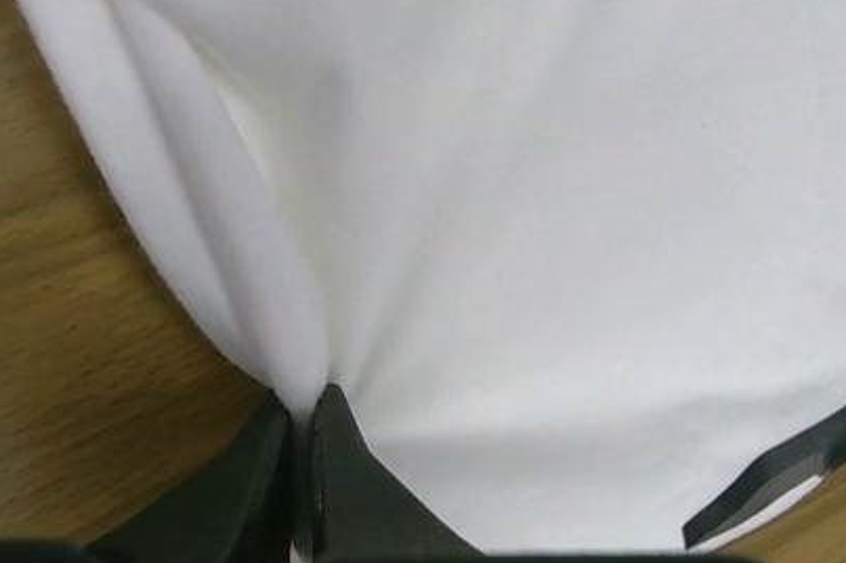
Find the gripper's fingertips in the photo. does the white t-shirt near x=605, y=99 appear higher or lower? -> The white t-shirt near x=605, y=99 is higher in the photo.
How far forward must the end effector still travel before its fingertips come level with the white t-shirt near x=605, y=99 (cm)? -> 4.2 cm more.
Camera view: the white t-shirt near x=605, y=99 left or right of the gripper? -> Right!
